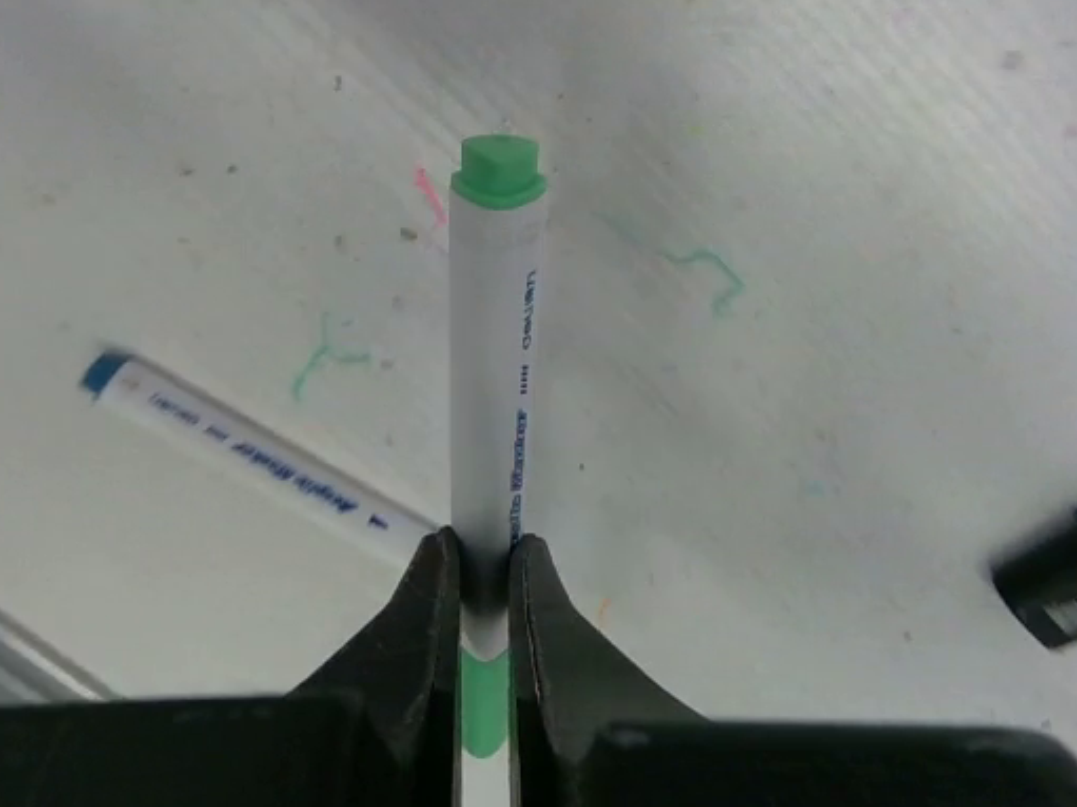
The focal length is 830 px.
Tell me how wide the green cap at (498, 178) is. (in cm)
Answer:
Somewhere near 1.1 cm.
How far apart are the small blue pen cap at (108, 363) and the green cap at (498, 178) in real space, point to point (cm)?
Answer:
Roughly 13.6 cm in a straight line.
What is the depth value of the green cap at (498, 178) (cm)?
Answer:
I'd estimate 10.5 cm.
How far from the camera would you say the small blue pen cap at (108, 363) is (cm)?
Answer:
20.1 cm.
